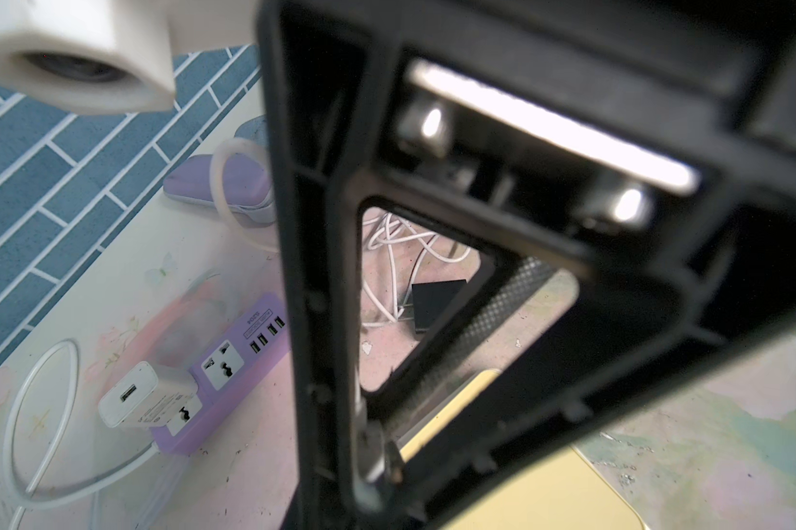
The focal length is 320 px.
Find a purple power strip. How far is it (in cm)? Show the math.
Position in the image: (234, 364)
Edge pixels: (200, 357), (244, 397)
Apparent size = √((244 − 200)² + (397 − 357)²) = 59 px
Physical size ≈ 5.5 cm
Depth = focal length × physical size / apparent size = 320 × 5.5 / 59 = 29.8 cm
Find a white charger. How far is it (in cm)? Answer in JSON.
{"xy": [150, 394], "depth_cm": 24.8}
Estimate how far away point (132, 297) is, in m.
0.401
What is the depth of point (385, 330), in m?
0.317
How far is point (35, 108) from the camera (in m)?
0.351
